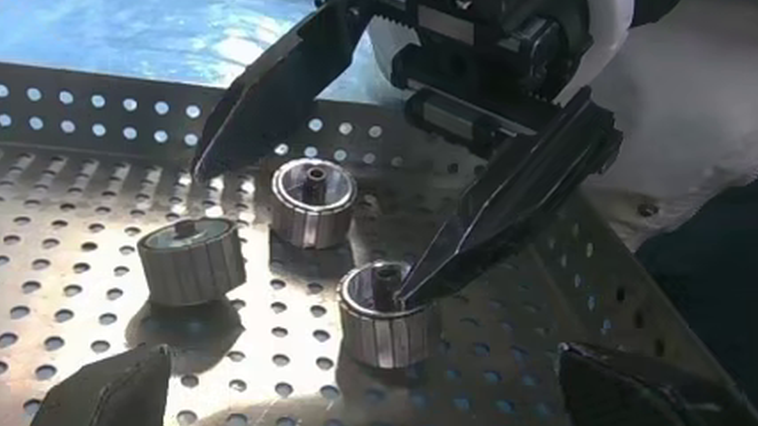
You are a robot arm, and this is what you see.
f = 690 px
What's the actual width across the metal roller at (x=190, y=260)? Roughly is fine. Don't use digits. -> three centimetres
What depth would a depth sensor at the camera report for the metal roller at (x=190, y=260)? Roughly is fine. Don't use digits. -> twenty-four centimetres
